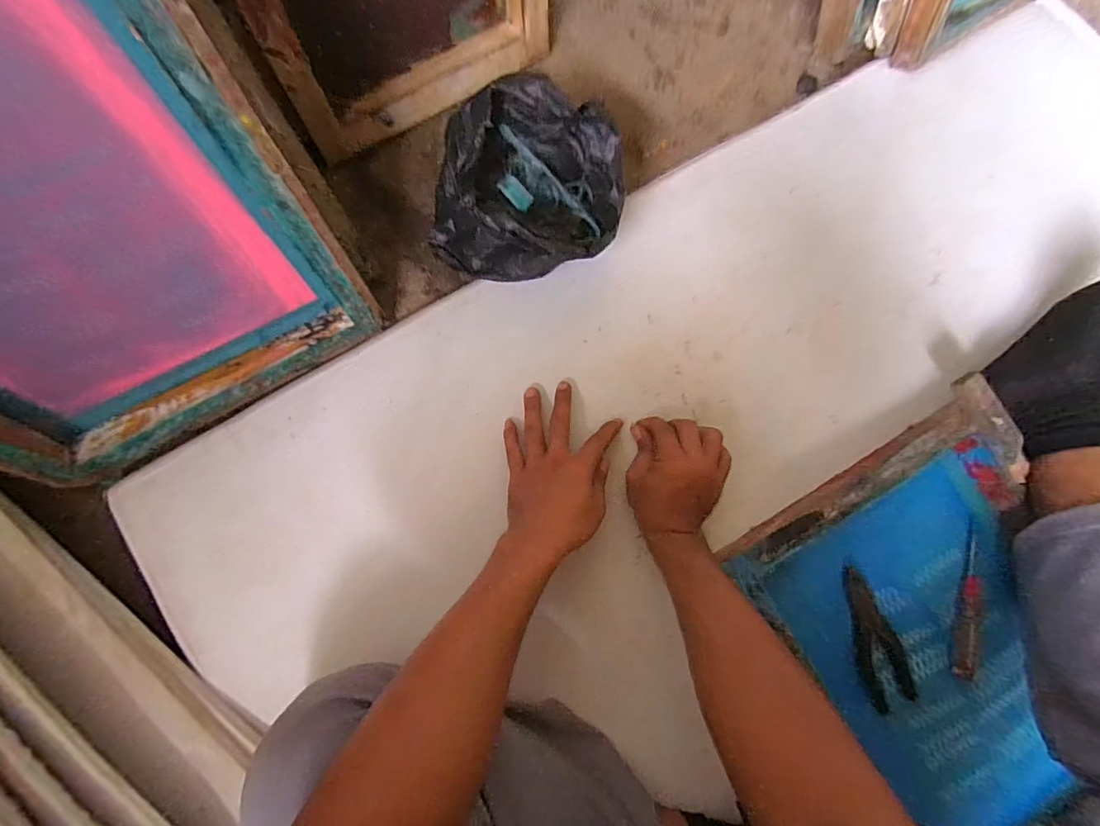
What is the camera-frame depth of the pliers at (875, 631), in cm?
52.5
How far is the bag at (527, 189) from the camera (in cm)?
48.8
